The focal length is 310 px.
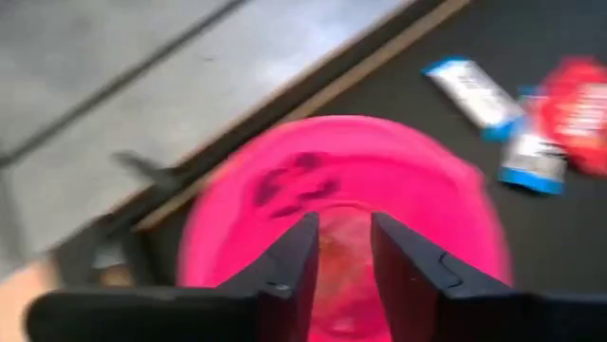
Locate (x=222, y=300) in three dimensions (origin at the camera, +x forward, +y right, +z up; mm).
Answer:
(35, -10, -14)

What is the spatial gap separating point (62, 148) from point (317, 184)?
174.5 cm

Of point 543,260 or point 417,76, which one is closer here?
point 543,260

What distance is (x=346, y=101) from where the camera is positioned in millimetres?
308

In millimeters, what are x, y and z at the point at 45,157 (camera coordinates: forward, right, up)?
(1468, -1263, 82)

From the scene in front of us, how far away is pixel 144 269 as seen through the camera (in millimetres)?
281

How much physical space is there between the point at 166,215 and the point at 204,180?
0.052m

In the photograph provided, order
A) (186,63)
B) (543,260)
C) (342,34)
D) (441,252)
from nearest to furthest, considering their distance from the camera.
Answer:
(441,252) → (543,260) → (342,34) → (186,63)

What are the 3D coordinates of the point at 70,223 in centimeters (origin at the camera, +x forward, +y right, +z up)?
(130.9, -101.6, -21.3)

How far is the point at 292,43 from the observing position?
1.444 m

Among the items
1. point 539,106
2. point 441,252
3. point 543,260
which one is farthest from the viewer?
point 539,106

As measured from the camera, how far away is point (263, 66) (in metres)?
1.428

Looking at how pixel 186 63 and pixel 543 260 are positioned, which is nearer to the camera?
pixel 543 260

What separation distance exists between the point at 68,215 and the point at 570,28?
1.684 metres

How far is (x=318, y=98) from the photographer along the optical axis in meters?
0.310

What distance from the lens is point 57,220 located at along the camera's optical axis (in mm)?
1327

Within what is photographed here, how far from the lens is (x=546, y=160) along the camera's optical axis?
0.249m

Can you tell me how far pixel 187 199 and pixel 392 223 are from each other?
252 millimetres

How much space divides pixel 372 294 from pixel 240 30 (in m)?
1.604

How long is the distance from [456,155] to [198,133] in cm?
126.1

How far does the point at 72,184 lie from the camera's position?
4.532ft

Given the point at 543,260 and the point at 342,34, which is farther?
the point at 342,34

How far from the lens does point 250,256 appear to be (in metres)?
0.197
